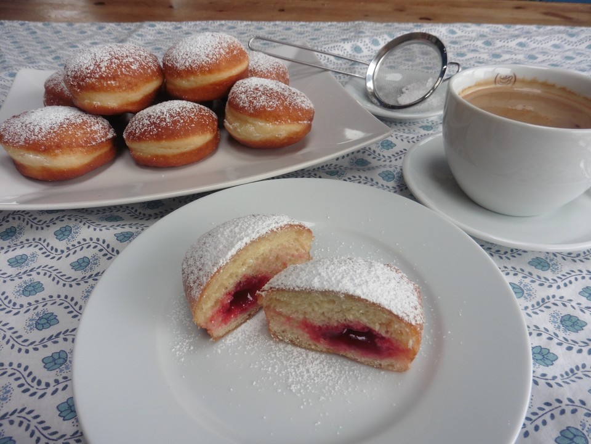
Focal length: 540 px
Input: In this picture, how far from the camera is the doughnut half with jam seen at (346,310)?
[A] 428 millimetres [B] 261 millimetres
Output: [B]
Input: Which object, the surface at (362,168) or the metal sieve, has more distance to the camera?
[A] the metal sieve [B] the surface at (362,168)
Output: [A]
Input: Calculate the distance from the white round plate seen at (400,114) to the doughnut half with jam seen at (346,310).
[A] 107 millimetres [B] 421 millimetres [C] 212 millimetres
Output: [C]
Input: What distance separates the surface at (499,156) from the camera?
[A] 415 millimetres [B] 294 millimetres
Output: [B]
